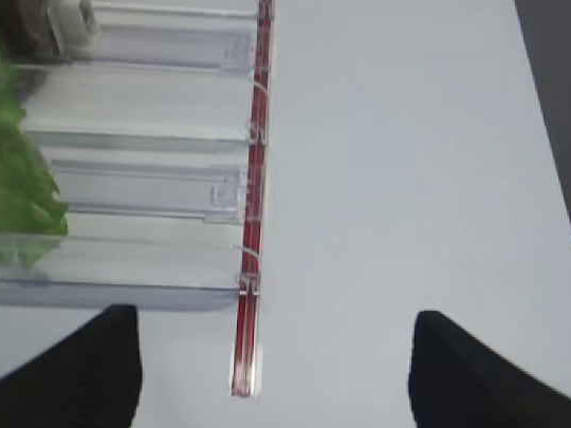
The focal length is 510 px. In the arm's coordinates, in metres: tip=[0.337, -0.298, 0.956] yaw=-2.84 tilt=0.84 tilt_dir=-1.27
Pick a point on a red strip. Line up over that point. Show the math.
Red strip: at (252, 309)
Spot straight below the gripper: (279, 415)
Error right in the picture ≈ -0.016 m
Error up in the picture ≈ 0.057 m
Picture right, in the arm's axes = (cos(yaw), sin(yaw)) = (cos(-2.84), sin(-2.84)) = (-0.955, -0.297)
Picture up, in the arm's axes = (-sin(yaw), cos(yaw)) = (0.297, -0.955)
Move = error right × picture right + error up × picture up = -0.016 × (-0.955, -0.297) + 0.057 × (0.297, -0.955) = (0.032, -0.050) m
Target = tip + move = (0.337, -0.298) + (0.032, -0.050) = (0.369, -0.348) m
Length of the move = √(0.032² + (-0.050)²) = 0.059 m
Lined up before moving (within 0.02 m)? 0.059 ≥ 0.02, so no
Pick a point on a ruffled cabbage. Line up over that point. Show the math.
Ruffled cabbage: at (5, 170)
Spot straight below the gripper: (279, 415)
Error right in the picture ≈ -0.128 m
Error up in the picture ≈ 0.100 m
Picture right, in the arm's axes = (cos(yaw), sin(yaw)) = (cos(-2.84), sin(-2.84)) = (-0.955, -0.297)
Picture up, in the arm's axes = (-sin(yaw), cos(yaw)) = (0.297, -0.955)
Move = error right × picture right + error up × picture up = -0.128 × (-0.955, -0.297) + 0.100 × (0.297, -0.955) = (0.152, -0.057) m
Target = tip + move = (0.337, -0.298) + (0.152, -0.057) = (0.489, -0.355) m
Length of the move = √(0.152² + (-0.057)²) = 0.162 m
Lined up before moving (within 0.02 m)? 0.162 ≥ 0.02, so no
